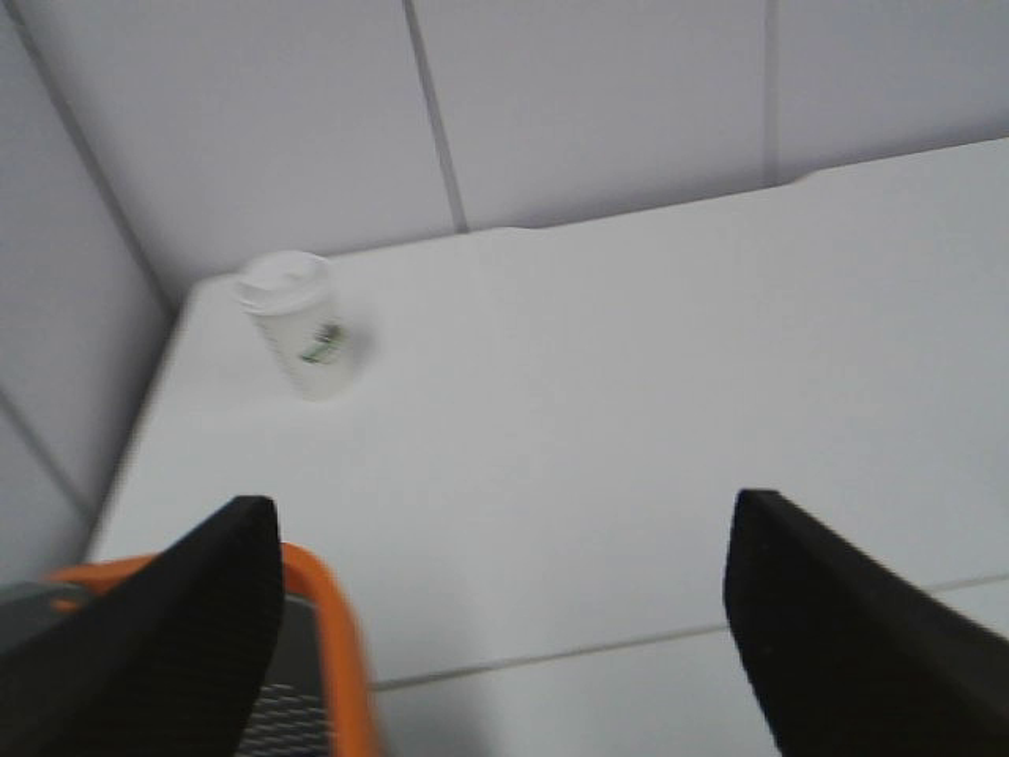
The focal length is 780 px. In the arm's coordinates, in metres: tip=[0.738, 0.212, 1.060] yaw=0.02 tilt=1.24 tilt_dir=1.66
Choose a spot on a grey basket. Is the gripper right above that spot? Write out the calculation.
Grey basket: pixel (323, 633)
Spot straight below the gripper: below the image
Gap right in the image ≈ -0.095 m
Gap up in the image ≈ 0.086 m
Image right, in the arm's axes = (cos(yaw), sin(yaw)) = (cos(0.02), sin(0.02)) = (1.000, 0.020)
Image up, in the arm's axes = (-sin(yaw), cos(yaw)) = (-0.020, 1.000)
Move = gap right × image right + gap up × image up = -0.095 × (1.000, 0.020) + 0.086 × (-0.020, 1.000) = (-0.097, 0.084) m
New position = tip + move = (0.738, 0.212) + (-0.097, 0.084) = (0.641, 0.296) m
Length of the move = √((-0.097)² + 0.084²) = 0.128 m
Lined up (within 0.02 m)? 0.128 ≥ 0.02, so no
